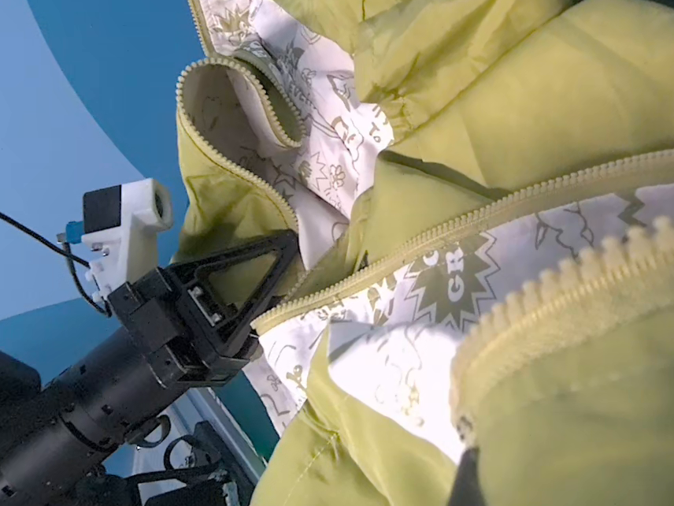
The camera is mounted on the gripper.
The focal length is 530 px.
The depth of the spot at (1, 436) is 353mm.
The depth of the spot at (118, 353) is 353mm.
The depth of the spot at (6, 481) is 367mm.
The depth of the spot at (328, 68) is 341mm.
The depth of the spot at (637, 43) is 153mm.
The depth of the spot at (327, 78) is 340mm.
